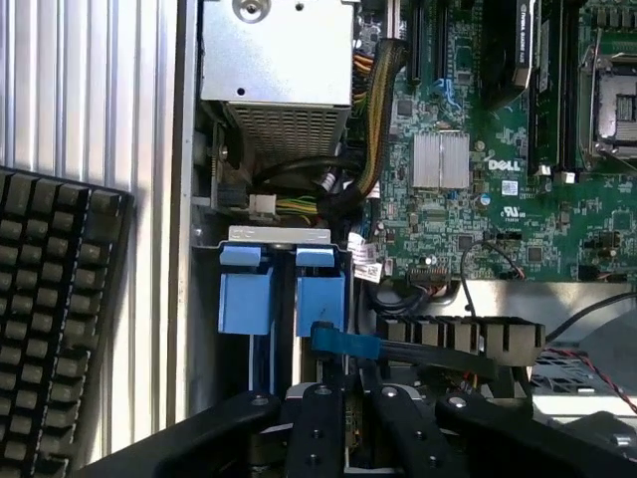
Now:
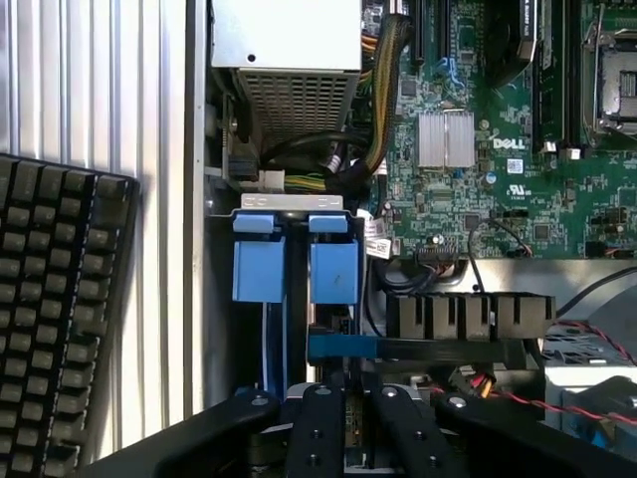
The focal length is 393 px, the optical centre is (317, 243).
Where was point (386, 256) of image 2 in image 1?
[377, 279]
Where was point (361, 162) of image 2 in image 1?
[354, 187]
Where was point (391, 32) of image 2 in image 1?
[386, 57]
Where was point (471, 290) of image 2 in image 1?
[462, 312]
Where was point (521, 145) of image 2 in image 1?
[516, 167]
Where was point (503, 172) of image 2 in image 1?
[497, 194]
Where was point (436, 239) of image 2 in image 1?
[429, 260]
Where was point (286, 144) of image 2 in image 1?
[279, 167]
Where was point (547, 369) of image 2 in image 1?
[535, 398]
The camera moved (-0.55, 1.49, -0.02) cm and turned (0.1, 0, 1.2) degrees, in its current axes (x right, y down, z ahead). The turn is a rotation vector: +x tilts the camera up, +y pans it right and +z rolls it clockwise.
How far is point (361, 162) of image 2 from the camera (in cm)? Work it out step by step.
In image 1: (354, 187)
Lens distortion: small
Without the rotation = (354, 187) rotated by (-0.1, 0, -1.2) degrees = (353, 187)
Shift in y = 187 - 162 = 25 px
Pixels from centre = 187 - 243 = -56 px
Depth = (focal length * move down - pixels from centre * move ahead) / shift = (393 * 1.49 - (-56) * (-0.02)) / 25 = (585.57 - 1.12) / 25 = 584.45 / 25 = 23.4 cm
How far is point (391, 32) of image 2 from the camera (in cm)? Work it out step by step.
In image 1: (386, 57)
Lens distortion: small
Without the rotation = (386, 57) rotated by (-0.1, 0, -1.2) degrees = (382, 56)
Shift in y = 56 - 32 = 24 px
Pixels from centre = 56 - 243 = -187 px
Depth = (focal length * move down - pixels from centre * move ahead) / shift = (393 * 1.49 - (-187) * (-0.02)) / 24 = (585.57 - 3.74) / 24 = 581.83 / 24 = 24.2 cm
